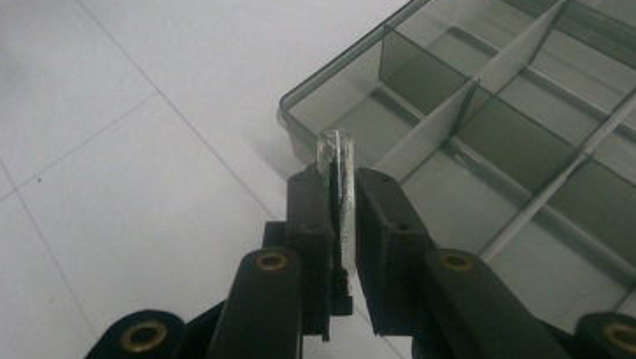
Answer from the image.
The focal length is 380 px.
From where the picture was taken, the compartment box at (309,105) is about 0.173m away.
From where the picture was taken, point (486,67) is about 0.159m away.
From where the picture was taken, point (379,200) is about 0.087m away.
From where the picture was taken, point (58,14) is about 0.254m away.
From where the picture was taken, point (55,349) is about 0.158m away.
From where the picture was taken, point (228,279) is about 0.168m away.
